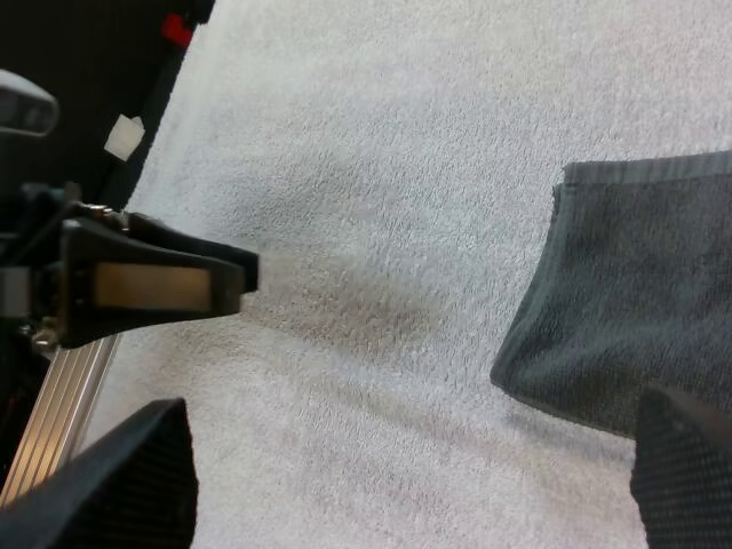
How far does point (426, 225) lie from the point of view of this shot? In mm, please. Approximately 491mm.
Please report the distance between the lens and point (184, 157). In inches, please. It's roughly 28.2in from the lens.
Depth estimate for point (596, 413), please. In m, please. It's about 0.362m away.
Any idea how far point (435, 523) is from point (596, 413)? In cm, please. I'd say 12.0cm.
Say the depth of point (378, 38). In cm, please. It's about 59.1cm away.
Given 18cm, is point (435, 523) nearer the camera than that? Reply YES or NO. NO
